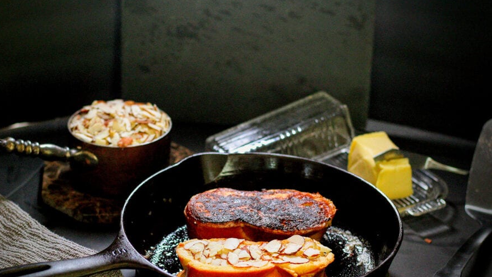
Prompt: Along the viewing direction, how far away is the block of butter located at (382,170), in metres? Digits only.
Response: 0.823

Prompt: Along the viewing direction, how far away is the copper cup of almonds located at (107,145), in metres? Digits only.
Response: 0.813

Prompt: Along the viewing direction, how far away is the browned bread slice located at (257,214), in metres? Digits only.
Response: 0.740

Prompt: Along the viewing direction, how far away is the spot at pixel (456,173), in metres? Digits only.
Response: 0.913

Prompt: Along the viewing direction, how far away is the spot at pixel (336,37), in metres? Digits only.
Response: 0.983

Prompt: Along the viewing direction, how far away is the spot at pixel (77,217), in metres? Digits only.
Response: 0.821

